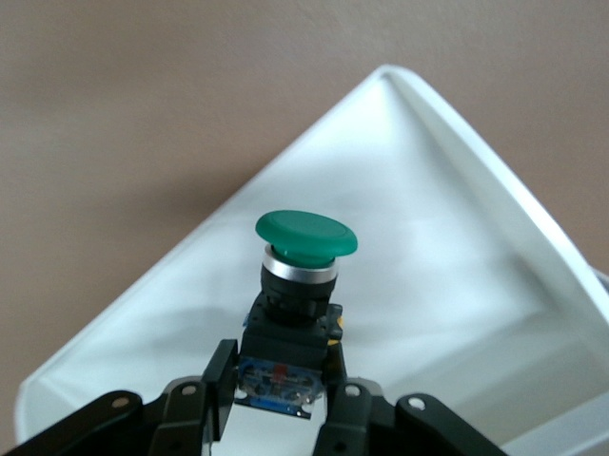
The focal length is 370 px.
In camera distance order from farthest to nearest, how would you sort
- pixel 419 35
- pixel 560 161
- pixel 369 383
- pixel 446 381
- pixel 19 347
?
pixel 19 347 → pixel 446 381 → pixel 560 161 → pixel 419 35 → pixel 369 383

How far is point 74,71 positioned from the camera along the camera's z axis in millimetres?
233

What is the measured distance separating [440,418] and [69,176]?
0.270 metres

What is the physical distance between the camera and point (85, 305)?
0.957 ft

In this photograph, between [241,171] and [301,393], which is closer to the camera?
[301,393]

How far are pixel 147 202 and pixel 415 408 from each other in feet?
0.731

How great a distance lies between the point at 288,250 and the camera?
133 millimetres

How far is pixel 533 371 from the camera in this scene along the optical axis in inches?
9.53

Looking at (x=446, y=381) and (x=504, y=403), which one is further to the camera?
(x=446, y=381)

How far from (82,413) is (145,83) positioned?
19.9 centimetres

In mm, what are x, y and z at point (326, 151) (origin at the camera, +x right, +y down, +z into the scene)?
(13, -50, 236)

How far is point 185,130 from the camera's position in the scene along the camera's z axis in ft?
0.795

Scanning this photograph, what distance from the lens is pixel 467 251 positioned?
0.249 m

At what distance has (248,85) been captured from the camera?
23.1cm

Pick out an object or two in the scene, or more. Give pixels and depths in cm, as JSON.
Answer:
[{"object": "button", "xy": [300, 275], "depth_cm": 13.3}]

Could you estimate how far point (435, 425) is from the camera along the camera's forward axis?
99 millimetres

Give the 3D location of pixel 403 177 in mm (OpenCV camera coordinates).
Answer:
(63, -34, 238)

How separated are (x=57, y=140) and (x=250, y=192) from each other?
0.448 ft
